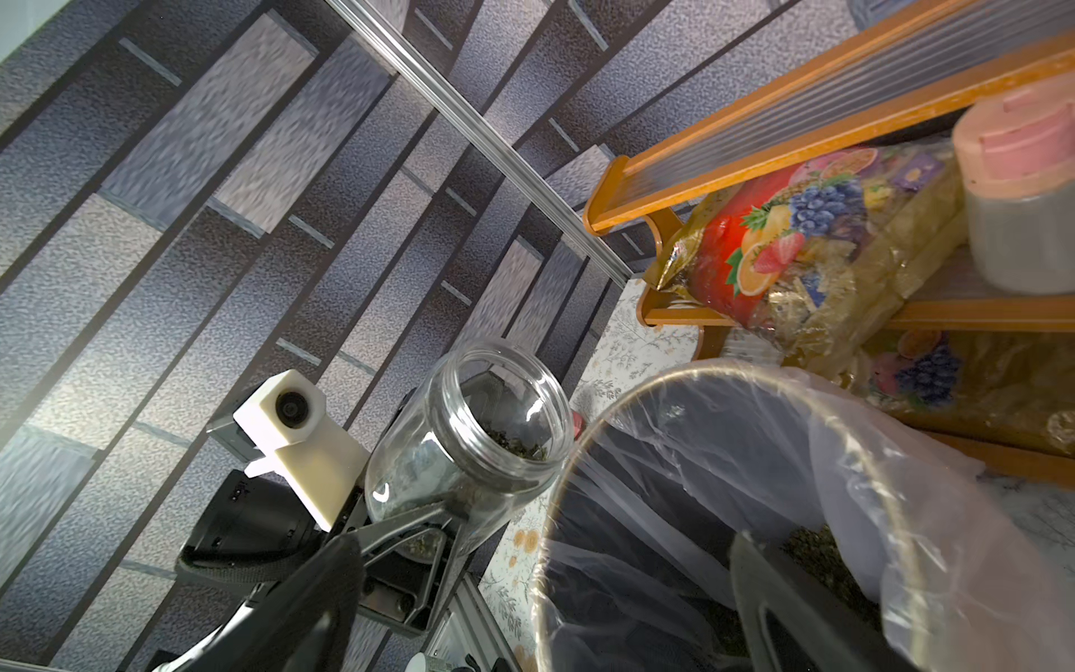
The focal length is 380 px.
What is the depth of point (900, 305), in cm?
27.9
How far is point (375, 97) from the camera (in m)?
0.660
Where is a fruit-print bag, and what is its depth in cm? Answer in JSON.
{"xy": [834, 234], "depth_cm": 30.6}
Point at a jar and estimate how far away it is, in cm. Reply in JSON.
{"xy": [438, 460], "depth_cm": 16.0}
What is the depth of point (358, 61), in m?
0.643
